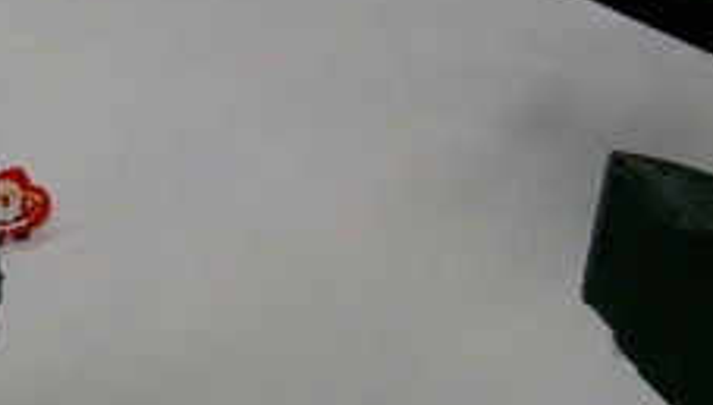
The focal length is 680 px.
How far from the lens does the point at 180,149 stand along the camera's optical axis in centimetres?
27.6

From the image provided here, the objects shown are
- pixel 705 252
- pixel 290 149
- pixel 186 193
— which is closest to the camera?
pixel 705 252

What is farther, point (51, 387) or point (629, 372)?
point (629, 372)

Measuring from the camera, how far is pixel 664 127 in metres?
0.404

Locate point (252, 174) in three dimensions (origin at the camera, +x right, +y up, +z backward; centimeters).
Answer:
(-4.3, 1.2, -27.8)

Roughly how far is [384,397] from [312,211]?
82 millimetres

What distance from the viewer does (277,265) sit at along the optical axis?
247 mm

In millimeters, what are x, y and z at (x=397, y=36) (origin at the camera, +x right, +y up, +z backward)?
(22, 97, -401)

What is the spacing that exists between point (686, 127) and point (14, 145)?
35.4cm

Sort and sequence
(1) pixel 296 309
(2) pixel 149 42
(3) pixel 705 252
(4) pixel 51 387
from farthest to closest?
(2) pixel 149 42 → (1) pixel 296 309 → (4) pixel 51 387 → (3) pixel 705 252

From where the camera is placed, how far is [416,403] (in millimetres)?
223

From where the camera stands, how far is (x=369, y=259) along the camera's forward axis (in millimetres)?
262

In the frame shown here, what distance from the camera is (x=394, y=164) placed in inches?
12.21

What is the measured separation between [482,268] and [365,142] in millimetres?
79

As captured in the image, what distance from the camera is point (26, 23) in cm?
30.9

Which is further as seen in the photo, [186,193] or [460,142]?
[460,142]

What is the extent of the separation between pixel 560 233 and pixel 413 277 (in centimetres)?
8.1

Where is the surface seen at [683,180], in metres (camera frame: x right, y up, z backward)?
(0.039, 0.003, -0.090)

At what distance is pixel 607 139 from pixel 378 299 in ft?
0.616

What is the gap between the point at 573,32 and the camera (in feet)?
1.530

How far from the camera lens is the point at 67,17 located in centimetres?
32.3

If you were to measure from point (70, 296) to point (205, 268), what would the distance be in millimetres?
47
